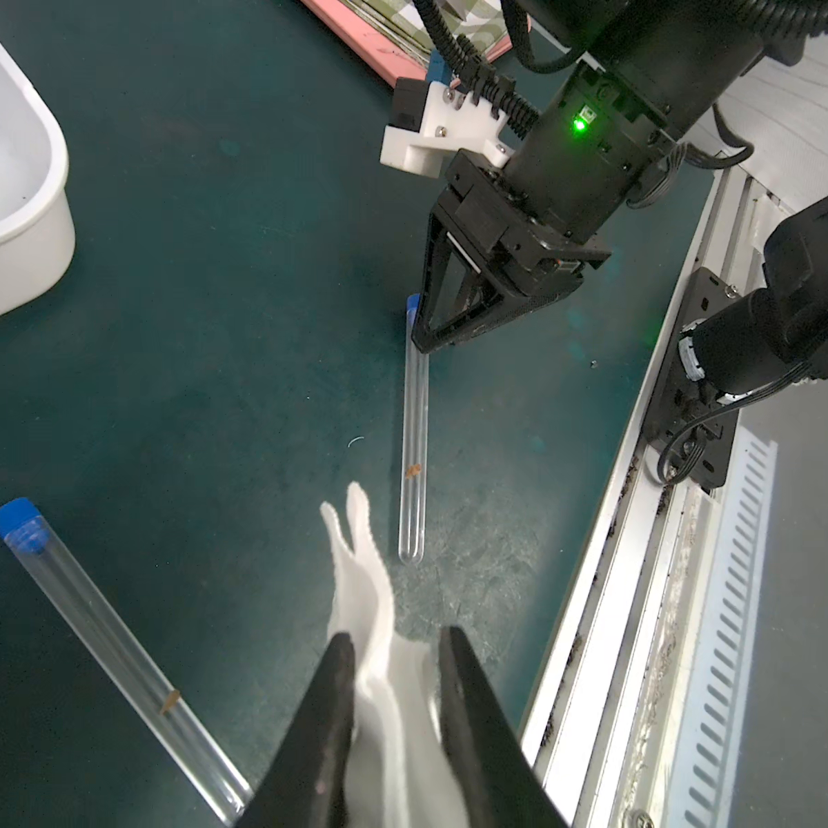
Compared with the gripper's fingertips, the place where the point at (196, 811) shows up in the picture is lower.
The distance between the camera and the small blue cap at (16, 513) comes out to 20.2 cm.
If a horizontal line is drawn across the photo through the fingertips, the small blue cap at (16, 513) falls above it.
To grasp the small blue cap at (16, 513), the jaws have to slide left.
